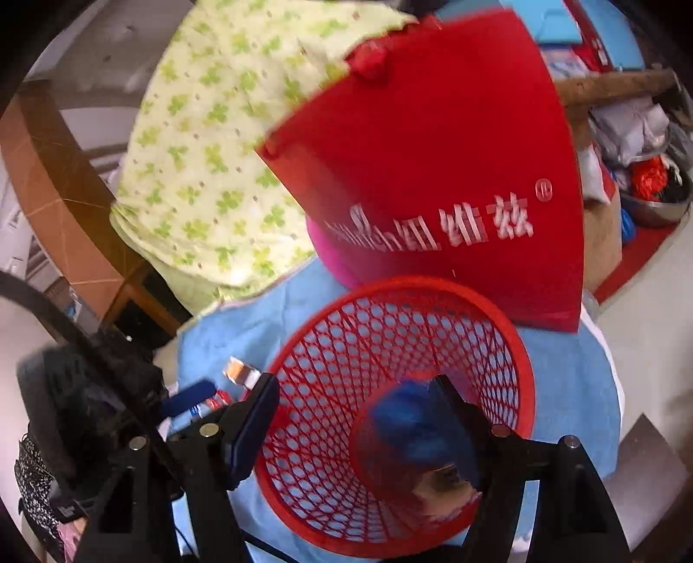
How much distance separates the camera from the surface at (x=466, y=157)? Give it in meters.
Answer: 0.154 meters
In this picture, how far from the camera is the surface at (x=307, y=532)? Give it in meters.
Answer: 0.134 meters
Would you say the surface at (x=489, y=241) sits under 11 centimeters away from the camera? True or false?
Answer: false
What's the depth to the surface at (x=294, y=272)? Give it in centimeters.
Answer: 85.5 centimeters
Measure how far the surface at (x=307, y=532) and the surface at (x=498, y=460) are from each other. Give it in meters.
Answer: 0.153 meters
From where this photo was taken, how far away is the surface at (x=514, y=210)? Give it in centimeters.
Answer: 16.9 centimeters
